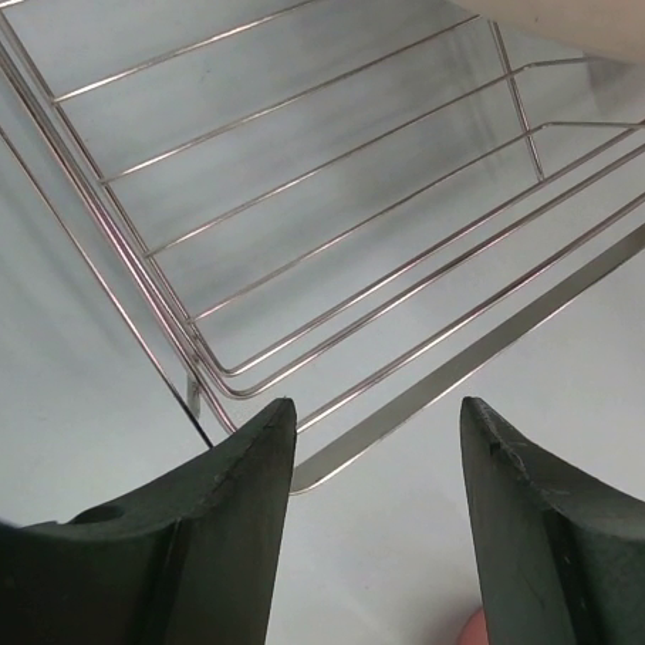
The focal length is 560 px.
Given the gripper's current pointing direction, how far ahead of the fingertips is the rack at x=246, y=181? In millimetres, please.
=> 123 millimetres
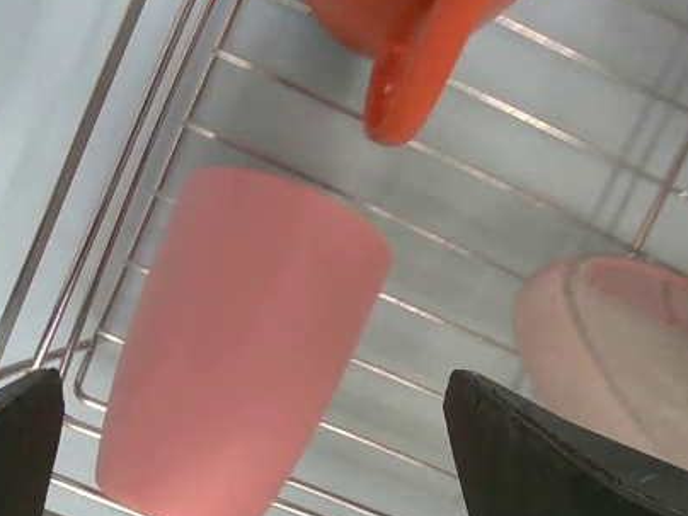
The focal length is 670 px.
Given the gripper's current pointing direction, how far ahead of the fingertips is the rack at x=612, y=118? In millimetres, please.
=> 170 millimetres
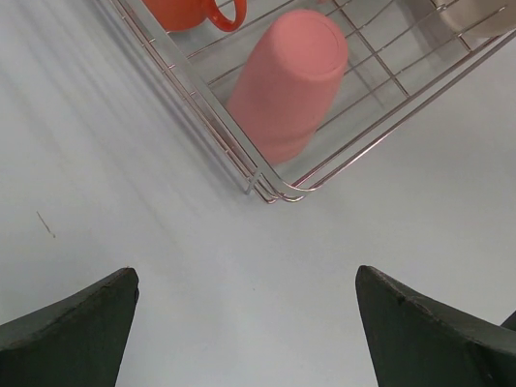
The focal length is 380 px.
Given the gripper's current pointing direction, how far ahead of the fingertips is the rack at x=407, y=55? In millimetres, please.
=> 335 millimetres
